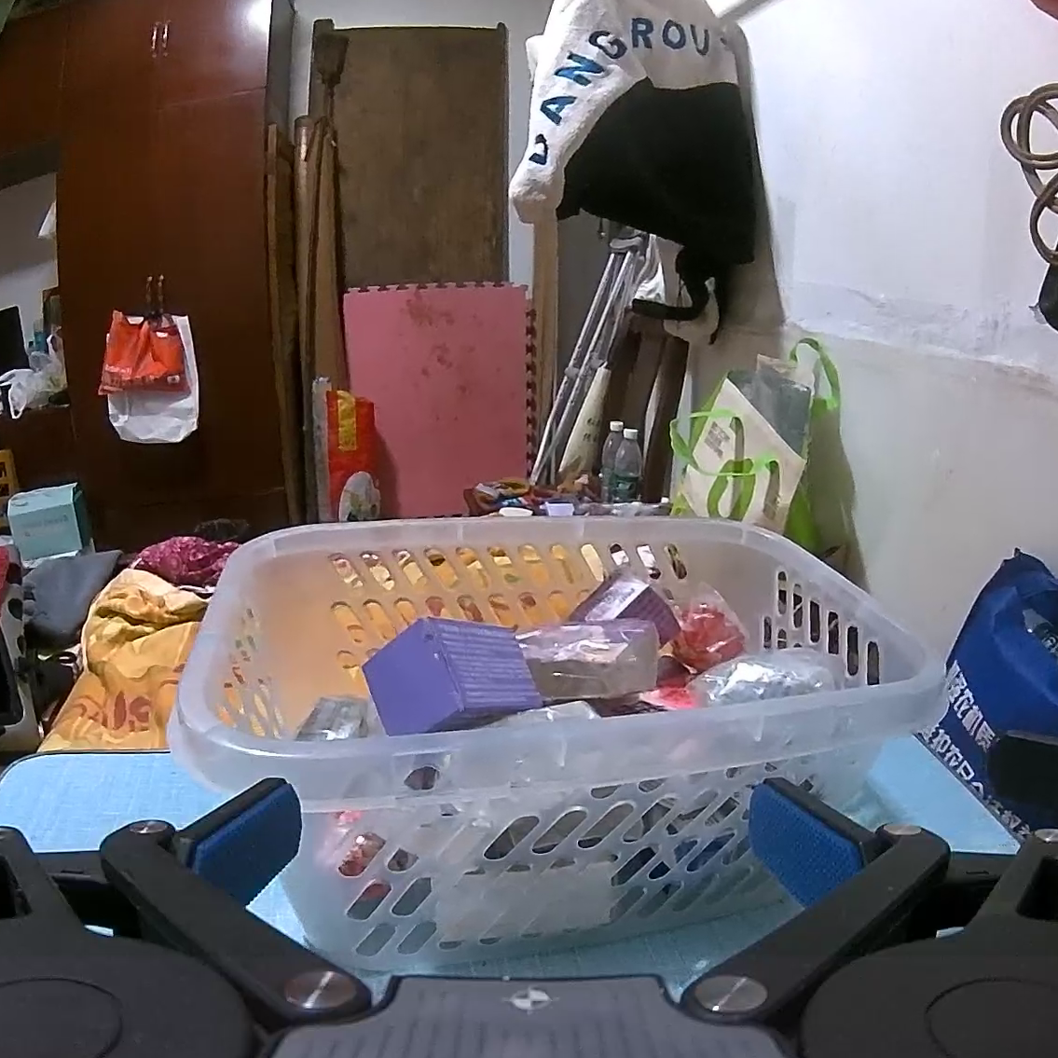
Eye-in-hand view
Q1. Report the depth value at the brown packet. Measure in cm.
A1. 29 cm

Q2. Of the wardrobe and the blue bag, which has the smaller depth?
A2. The blue bag

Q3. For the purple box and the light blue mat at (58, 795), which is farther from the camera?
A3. The light blue mat

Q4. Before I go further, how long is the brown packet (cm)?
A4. 6 cm

